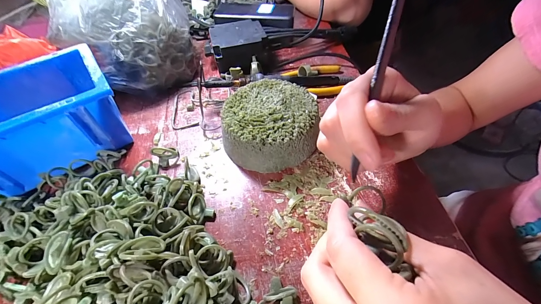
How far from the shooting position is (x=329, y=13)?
439 mm

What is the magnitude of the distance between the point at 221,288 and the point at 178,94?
274 millimetres

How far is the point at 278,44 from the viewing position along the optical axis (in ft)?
1.21

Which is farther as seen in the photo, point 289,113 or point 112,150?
point 112,150

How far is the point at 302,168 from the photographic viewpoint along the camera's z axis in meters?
0.25

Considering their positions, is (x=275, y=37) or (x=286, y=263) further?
(x=275, y=37)

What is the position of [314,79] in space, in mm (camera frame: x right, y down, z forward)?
(59, -98, 324)

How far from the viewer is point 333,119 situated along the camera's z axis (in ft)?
0.49

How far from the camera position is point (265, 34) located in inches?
13.93

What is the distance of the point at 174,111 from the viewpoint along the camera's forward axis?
1.056 ft

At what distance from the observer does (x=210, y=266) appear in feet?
0.58

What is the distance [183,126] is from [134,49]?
0.365 feet

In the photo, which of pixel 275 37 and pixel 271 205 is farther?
pixel 275 37

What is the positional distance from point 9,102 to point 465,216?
591mm

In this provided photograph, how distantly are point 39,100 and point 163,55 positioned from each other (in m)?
0.15

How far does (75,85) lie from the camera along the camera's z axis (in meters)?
0.30

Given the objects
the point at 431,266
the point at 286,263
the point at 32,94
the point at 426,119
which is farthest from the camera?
the point at 32,94

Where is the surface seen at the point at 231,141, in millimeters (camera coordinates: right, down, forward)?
(-39, -10, 244)

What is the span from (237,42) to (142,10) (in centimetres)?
11.8

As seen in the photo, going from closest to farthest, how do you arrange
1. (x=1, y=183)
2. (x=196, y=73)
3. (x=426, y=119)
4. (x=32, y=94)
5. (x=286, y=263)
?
1. (x=426, y=119)
2. (x=286, y=263)
3. (x=1, y=183)
4. (x=32, y=94)
5. (x=196, y=73)

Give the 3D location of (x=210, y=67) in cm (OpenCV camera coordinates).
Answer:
(-9.6, -13.7, 39.0)

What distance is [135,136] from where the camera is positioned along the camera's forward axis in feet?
0.98

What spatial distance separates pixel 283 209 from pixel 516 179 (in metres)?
1.33
